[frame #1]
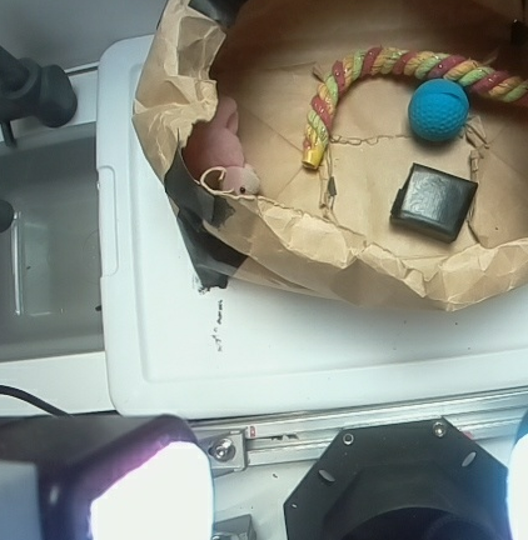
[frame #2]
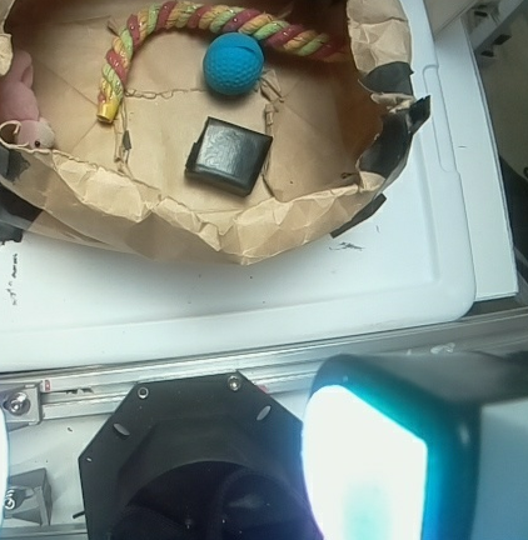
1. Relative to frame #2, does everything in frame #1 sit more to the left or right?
right
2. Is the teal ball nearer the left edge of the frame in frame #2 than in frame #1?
yes
